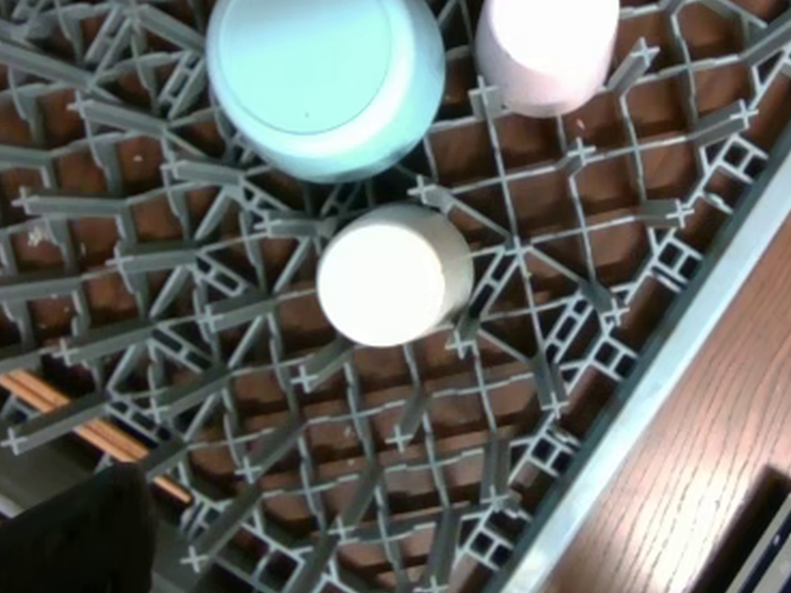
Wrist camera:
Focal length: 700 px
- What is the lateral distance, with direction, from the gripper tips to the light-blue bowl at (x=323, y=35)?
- Left 7.6 centimetres.
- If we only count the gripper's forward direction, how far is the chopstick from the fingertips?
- 27.0 centimetres.
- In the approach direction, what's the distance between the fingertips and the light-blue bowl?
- 26.1 centimetres.
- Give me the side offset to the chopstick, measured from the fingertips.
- Left 27.1 centimetres.
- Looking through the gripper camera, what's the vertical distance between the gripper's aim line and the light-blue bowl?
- Up 3.4 centimetres.
